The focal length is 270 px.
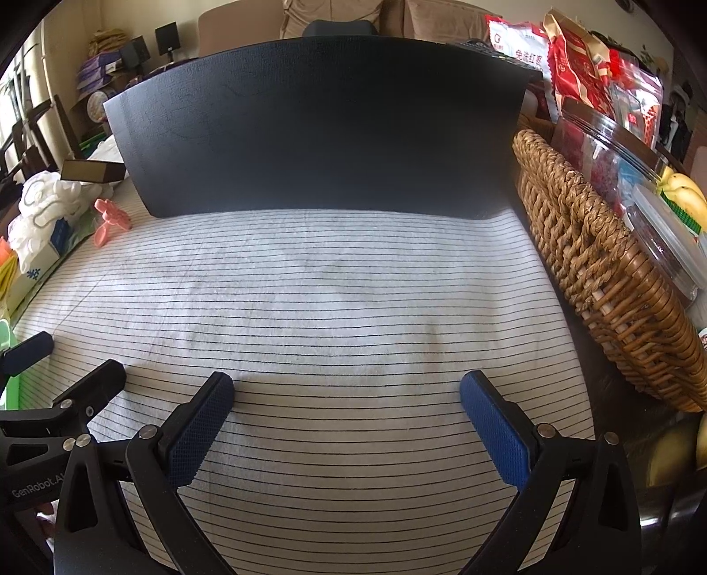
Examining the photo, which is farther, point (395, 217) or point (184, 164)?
point (395, 217)

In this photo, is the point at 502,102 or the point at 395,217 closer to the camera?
the point at 502,102

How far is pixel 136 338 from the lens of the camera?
5.18 inches

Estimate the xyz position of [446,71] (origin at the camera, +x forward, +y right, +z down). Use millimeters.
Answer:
(93, 48, -107)

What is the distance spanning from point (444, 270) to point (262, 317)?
110 millimetres

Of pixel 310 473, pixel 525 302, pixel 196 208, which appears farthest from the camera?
pixel 196 208

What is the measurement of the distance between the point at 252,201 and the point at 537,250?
200mm

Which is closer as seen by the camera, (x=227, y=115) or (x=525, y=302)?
(x=227, y=115)

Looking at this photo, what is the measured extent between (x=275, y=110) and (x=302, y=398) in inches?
5.71

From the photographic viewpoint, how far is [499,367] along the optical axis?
0.12 metres

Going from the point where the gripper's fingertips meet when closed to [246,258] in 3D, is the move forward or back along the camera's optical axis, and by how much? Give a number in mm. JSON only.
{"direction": "forward", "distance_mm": 39}

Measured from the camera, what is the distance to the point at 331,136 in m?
0.13

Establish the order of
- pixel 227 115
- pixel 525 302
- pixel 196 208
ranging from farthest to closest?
pixel 196 208 > pixel 525 302 > pixel 227 115

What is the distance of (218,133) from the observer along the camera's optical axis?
12.6 cm

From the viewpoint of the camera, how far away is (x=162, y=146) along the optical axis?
0.13 meters

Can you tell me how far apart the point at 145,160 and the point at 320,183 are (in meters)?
0.13

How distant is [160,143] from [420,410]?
0.21m

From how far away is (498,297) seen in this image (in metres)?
0.14

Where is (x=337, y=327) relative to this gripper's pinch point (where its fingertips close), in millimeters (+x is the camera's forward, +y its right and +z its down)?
(8, -6, -19)

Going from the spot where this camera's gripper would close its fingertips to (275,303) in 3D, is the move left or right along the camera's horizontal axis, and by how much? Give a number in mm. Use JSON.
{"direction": "left", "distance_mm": 40}

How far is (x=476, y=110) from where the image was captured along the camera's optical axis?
107 millimetres

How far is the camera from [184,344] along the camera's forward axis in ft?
0.43

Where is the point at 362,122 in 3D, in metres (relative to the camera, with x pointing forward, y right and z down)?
(0.122, 0.008, -0.089)

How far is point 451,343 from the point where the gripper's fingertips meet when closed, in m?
0.05

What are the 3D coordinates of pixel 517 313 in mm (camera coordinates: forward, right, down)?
(135, 98, 11)

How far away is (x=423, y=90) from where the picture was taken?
0.10 metres

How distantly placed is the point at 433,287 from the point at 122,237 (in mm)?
271
